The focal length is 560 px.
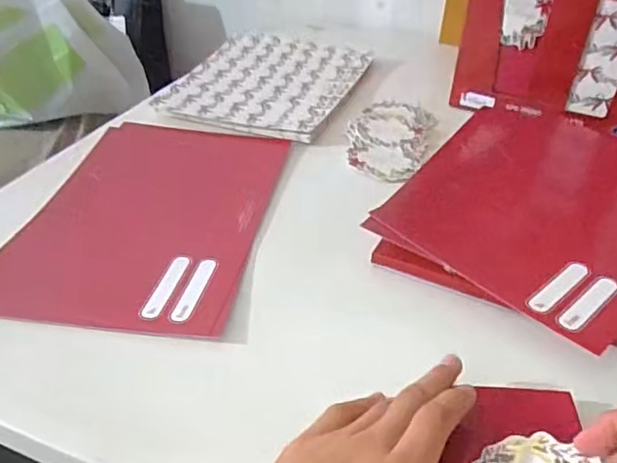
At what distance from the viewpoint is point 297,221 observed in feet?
1.454

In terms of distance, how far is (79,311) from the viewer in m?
0.355

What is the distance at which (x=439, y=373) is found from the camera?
0.967ft

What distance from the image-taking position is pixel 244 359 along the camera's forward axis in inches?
13.40

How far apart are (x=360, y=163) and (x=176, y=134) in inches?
7.11

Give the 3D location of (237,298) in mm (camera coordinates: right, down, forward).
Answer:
(-47, 44, 375)

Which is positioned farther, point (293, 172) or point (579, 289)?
point (293, 172)

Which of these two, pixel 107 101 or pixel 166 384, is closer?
pixel 166 384

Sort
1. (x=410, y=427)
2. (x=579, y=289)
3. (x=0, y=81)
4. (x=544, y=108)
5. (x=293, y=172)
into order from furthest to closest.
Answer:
(x=0, y=81) > (x=544, y=108) > (x=293, y=172) > (x=579, y=289) > (x=410, y=427)

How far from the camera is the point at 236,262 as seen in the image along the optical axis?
405 mm

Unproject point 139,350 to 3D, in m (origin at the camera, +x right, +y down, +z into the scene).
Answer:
(-0.099, 0.070, 0.333)

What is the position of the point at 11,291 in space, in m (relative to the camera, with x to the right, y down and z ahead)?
(-0.194, 0.039, 0.369)

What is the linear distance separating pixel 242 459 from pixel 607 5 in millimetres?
502

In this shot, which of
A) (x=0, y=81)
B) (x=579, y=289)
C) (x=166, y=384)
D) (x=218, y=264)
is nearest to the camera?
(x=166, y=384)

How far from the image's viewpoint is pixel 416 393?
0.278 meters

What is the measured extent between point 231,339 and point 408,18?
62.2 cm

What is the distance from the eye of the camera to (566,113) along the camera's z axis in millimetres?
585

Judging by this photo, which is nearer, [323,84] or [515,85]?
[515,85]

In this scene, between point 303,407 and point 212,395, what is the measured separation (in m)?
0.053

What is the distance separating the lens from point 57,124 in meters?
0.804

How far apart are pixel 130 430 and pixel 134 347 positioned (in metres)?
0.052

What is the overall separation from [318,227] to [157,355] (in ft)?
0.533

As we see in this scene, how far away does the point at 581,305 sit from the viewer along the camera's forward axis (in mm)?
346
